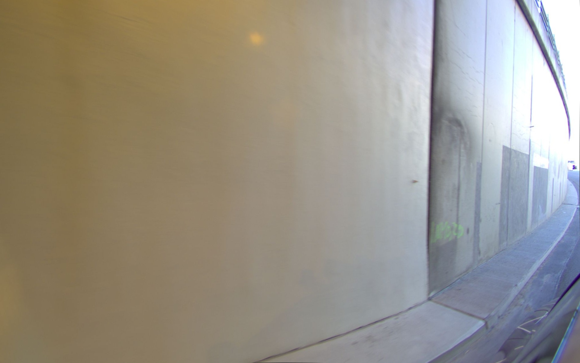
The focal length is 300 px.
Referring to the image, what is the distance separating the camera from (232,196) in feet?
7.08

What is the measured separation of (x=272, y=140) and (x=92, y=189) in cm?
122

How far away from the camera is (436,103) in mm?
3511

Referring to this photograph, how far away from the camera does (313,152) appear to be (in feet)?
8.25

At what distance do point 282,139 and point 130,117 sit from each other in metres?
1.07

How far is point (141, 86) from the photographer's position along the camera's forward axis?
6.25ft

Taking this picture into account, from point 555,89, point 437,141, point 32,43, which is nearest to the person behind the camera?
point 32,43

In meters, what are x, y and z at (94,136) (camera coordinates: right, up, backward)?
(-1.16, 0.24, -1.81)

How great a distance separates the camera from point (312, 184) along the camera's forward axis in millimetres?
2531

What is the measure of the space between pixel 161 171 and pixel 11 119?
0.81m

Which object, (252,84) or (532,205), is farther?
(532,205)

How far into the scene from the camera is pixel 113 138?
185 cm

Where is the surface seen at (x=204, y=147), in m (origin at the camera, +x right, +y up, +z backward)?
(-0.57, 0.20, -2.07)

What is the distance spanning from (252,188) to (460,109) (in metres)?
3.36

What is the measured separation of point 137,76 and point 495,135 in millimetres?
5781

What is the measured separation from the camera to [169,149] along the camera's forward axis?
199 cm

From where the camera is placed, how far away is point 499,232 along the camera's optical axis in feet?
18.4

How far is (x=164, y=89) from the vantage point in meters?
1.96

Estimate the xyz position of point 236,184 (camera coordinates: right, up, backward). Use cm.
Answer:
(-36, -5, -220)

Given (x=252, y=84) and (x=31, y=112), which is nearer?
(x=31, y=112)

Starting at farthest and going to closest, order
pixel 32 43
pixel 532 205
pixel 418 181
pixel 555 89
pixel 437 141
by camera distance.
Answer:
pixel 555 89 > pixel 532 205 > pixel 437 141 > pixel 418 181 > pixel 32 43

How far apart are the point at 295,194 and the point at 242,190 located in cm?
46
